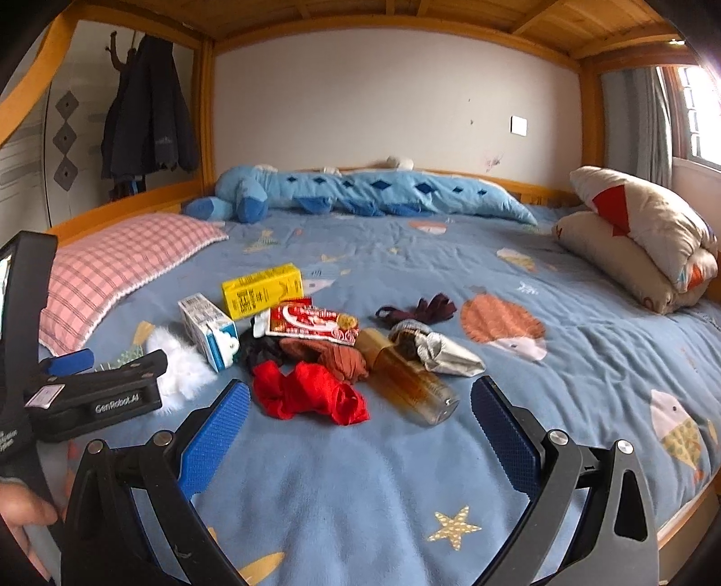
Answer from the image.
Is the pink checked pillow seen at [122, 265] or the amber plastic bottle seen at [406, 379] the nearer one?
Options: the amber plastic bottle | the pink checked pillow
the amber plastic bottle
What depth would a depth sensor at the camera report for the yellow carton seen at [262, 290]?
Options: 15.2 inches | 32.9 inches
15.2 inches
Of the red snack wrapper seen at [311, 320] and the white milk carton seen at [208, 331], which one is farther from the camera?
Options: the white milk carton | the red snack wrapper
the red snack wrapper
Is the white fluffy sock seen at [183, 365] nearer than 4 inches to the camera or not?
Options: No | Yes
No
